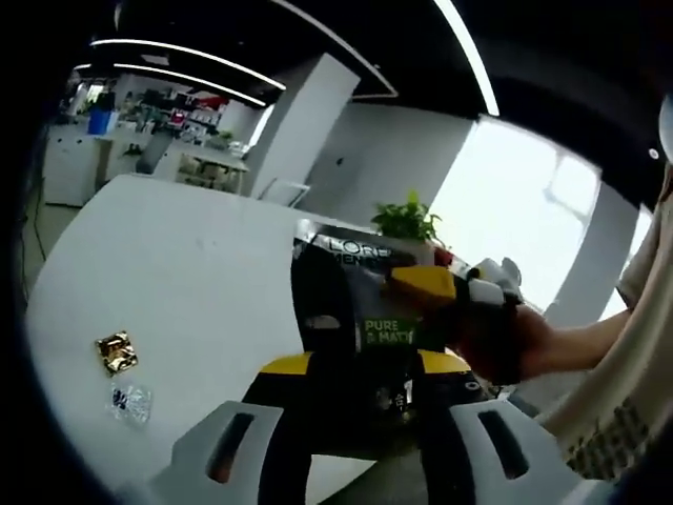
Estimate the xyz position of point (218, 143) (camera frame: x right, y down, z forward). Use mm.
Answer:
(-2621, -2143, 3149)

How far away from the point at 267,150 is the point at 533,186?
121.17 inches

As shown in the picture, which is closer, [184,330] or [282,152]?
[184,330]

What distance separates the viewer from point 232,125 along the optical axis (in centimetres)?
403.7

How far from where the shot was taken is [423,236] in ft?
3.527

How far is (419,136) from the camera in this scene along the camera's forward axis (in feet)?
8.343

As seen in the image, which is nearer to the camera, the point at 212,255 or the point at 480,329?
the point at 480,329

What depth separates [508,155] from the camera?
1902 mm

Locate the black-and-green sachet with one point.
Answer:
(363,300)

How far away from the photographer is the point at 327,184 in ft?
10.874

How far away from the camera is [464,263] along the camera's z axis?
169.9 centimetres

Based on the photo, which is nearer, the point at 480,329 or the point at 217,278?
the point at 480,329

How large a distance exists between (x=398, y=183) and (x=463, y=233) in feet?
3.410

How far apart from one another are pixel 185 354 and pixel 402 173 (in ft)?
9.403

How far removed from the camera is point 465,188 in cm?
223.7

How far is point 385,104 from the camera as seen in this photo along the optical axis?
9.284 feet

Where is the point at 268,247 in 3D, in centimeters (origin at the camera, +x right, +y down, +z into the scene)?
(-27.9, -3.2, 65.6)

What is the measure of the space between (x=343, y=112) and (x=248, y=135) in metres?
2.783
